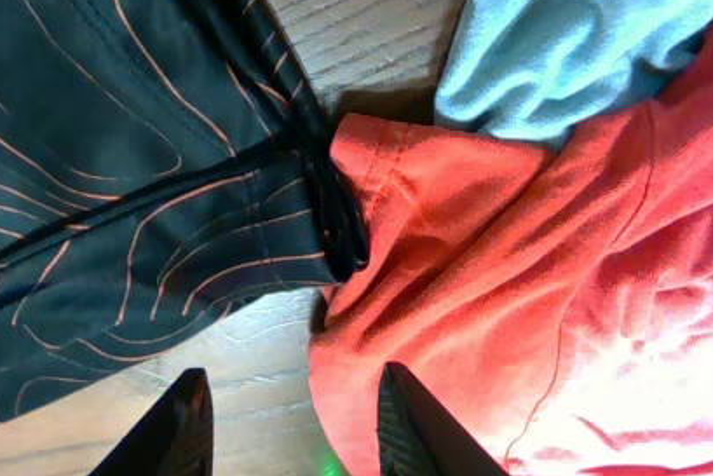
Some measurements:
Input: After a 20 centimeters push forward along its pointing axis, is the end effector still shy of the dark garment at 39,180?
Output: No
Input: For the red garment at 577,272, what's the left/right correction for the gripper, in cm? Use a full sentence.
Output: The side offset from the fingertips to the red garment at 577,272 works out to 8.3 centimeters to the right.
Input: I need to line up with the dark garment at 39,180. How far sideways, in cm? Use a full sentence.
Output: The lateral shift required before the jaws line up with the dark garment at 39,180 is 7.9 centimeters to the left.
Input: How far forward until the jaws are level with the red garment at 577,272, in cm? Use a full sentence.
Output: Along where the gripper points, the separation between its tips and the red garment at 577,272 is 7.0 centimeters.
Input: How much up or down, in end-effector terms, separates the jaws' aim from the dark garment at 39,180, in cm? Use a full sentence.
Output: In the gripper's frame, the dark garment at 39,180 sits relative to its pointing line, up or down, at 0.4 centimeters up.
